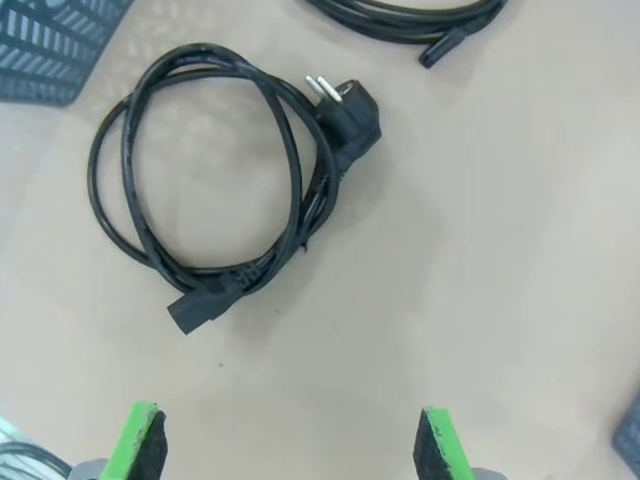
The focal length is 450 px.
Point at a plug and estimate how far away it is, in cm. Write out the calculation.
Position in the image: (346, 112)
Endpoints: (321, 126), (376, 102)
Span in pixels = √((376 - 321)² + (126 - 102)²) = 60 px
Real span ≈ 3.5 cm
Depth = focal length × real span / span in pixels = 450 × 3.5 / 60 = 26.2 cm
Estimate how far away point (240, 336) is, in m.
0.30
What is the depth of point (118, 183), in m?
0.29
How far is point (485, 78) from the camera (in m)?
0.26
